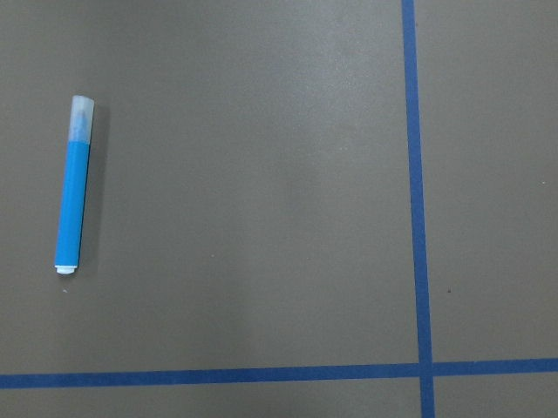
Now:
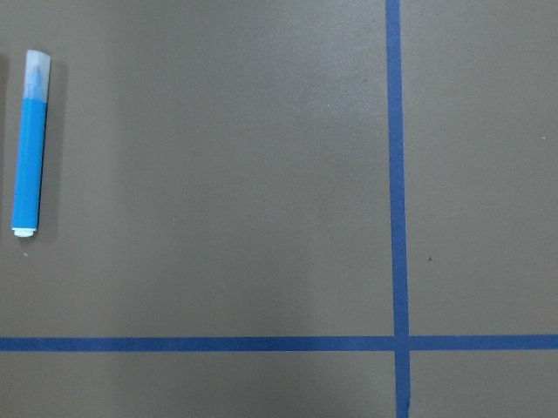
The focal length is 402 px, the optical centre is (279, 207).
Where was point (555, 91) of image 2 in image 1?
[552, 142]
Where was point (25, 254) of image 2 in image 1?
[65, 291]
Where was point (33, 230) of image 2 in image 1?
[74, 267]
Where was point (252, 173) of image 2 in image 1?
[286, 213]
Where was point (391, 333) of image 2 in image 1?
[416, 361]
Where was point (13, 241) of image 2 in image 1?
[55, 278]
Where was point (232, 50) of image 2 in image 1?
[266, 99]
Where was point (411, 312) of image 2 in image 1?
[434, 340]
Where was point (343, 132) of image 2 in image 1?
[368, 176]
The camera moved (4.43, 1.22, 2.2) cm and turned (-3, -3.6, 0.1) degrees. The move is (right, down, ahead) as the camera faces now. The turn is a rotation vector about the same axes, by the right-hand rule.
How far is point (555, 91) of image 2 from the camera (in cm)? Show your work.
Match in image 1: (552, 142)
Lens distortion: small
With the camera's turn undone = (552, 142) rotated by (3, 3.6, -0.1) degrees = (594, 116)
Parallax in x = 594 - 555 = 39 px
Pixels from centre = 594 - 279 = 315 px
Depth = (focal length · move right - pixels from centre · move ahead) / parallax = (402 · 4.43 - 315 · 2.2) / 39 = (1780.86 - 693) / 39 = 1087.86 / 39 = 27.9 cm
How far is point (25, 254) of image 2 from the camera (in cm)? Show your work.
Match in image 1: (65, 291)
Lens distortion: small
With the camera's turn undone = (65, 291) rotated by (3, 3.6, -0.1) degrees = (98, 267)
Parallax in x = 98 - 25 = 73 px
Pixels from centre = 98 - 279 = -181 px
Depth = (focal length · move right - pixels from centre · move ahead) / parallax = (402 · 4.43 - (-181) · 2.2) / 73 = (1780.86 - (-398.2)) / 73 = 2179.06 / 73 = 29.9 cm
